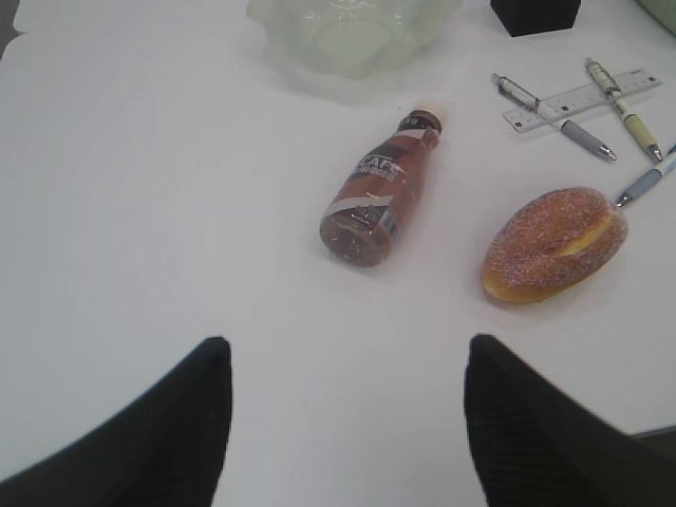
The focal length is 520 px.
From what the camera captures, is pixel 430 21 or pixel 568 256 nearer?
pixel 568 256

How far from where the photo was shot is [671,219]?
0.423 meters

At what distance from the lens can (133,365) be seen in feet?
1.223

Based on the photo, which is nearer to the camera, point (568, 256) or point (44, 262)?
point (568, 256)

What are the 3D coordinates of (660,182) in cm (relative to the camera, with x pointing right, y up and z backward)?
(27.4, 4.6, -44.6)

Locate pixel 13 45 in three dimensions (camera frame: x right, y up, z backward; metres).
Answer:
(-0.384, 0.225, -0.619)

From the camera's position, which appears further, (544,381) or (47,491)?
(544,381)

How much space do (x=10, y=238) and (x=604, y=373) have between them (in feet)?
1.565

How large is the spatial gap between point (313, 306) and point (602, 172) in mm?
279

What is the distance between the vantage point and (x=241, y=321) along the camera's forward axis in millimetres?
389

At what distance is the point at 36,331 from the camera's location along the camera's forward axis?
393mm

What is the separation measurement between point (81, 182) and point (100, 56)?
196mm

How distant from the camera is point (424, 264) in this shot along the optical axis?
41.0 centimetres

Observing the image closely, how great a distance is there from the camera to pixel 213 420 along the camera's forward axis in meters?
0.105

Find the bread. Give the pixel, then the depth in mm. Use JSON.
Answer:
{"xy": [551, 244], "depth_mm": 349}

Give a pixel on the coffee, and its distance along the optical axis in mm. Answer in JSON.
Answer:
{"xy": [379, 202], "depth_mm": 376}

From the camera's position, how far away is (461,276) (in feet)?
1.318

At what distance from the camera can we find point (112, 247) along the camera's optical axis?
435mm

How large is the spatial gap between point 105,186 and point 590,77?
48.6cm
